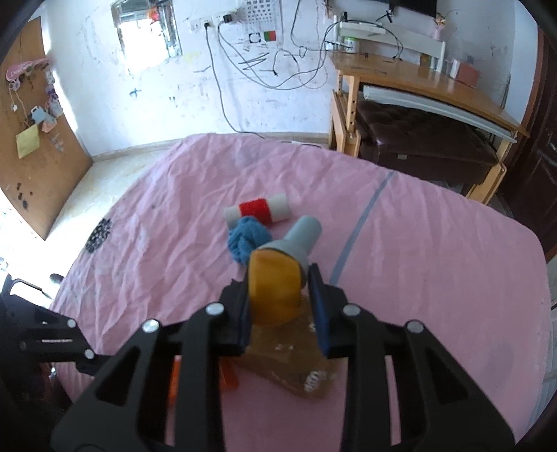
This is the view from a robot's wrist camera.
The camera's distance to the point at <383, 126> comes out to 819mm.
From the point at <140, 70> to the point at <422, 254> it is 2072mm.
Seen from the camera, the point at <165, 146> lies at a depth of 1717mm.
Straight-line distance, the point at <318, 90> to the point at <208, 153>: 1286mm.
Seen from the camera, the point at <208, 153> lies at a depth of 252mm.
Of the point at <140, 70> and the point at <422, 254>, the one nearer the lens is the point at <422, 254>.
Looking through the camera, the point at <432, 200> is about 190mm away.
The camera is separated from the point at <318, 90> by 1225mm.
